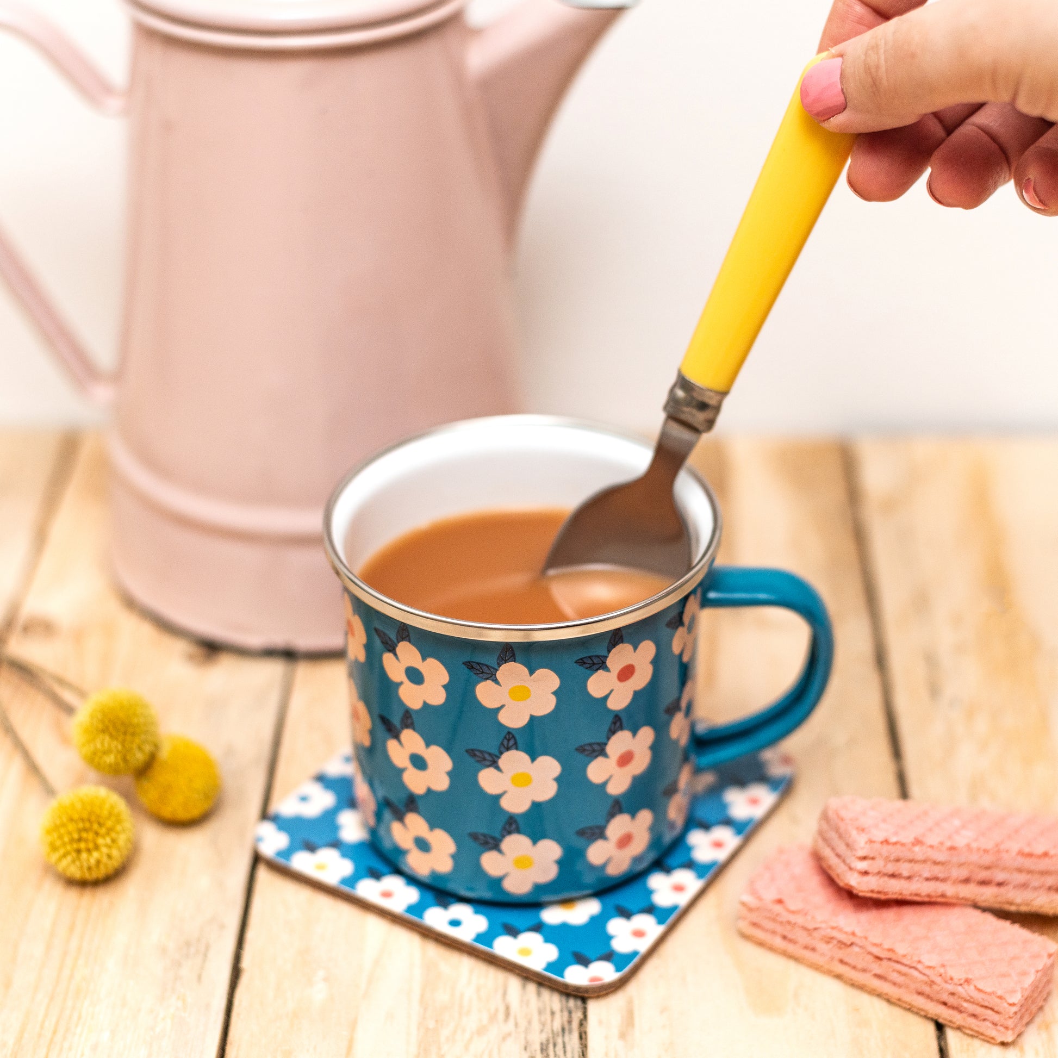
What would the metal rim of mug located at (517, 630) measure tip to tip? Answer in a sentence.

The estimate for the length of the metal rim of mug located at (517, 630) is 8.0 cm.

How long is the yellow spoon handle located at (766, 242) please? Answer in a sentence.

The span of the yellow spoon handle located at (766, 242) along its longest direction is 7.2 cm.

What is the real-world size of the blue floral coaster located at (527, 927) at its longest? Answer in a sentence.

The estimated length of the blue floral coaster located at (527, 927) is 10.3 cm.

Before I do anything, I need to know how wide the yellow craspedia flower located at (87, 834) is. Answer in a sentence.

Edge to edge, the yellow craspedia flower located at (87, 834) spans 2.2 cm.

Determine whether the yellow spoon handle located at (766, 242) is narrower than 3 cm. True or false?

true

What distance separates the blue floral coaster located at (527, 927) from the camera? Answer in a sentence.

The z-distance from the camera to the blue floral coaster located at (527, 927) is 46.1 cm.

